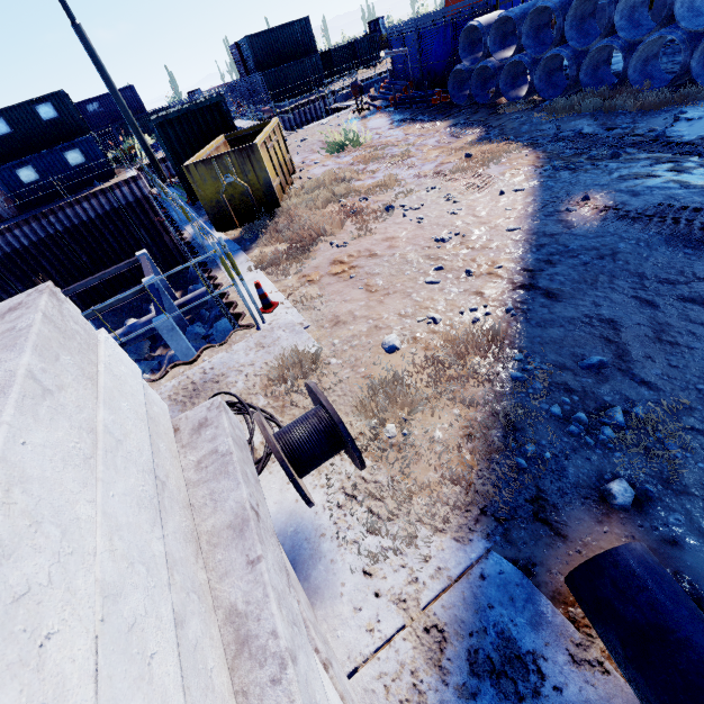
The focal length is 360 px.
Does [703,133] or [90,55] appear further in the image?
[90,55]

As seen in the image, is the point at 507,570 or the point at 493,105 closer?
the point at 507,570

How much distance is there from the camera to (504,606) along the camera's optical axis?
225 centimetres

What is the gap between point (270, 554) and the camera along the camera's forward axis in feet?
4.79

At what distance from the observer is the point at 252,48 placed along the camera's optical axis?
1191 inches

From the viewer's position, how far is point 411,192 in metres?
8.13

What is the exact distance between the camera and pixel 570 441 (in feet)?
9.34

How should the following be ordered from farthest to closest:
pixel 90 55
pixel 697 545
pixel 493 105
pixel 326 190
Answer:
pixel 90 55 → pixel 493 105 → pixel 326 190 → pixel 697 545

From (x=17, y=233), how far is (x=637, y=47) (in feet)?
96.9

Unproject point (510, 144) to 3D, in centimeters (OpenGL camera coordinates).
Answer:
(379, 498, -860)

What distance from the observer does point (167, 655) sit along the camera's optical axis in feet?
2.85

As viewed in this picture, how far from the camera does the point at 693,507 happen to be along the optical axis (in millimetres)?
2354

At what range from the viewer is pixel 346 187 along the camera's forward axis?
9.11 metres

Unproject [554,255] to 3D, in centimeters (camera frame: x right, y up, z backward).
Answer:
(272, 129, -482)

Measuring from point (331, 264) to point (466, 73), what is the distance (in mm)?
12182

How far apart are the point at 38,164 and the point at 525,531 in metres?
31.3

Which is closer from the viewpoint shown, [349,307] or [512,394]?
[512,394]

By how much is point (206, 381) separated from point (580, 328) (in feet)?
14.6

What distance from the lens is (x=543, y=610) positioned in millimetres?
2186

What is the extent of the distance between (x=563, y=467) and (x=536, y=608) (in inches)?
38.8

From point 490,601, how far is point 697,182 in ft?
20.9

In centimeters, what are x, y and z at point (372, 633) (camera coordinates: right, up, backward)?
(13, -180, -231)

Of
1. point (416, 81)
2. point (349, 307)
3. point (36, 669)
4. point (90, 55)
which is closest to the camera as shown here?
point (36, 669)
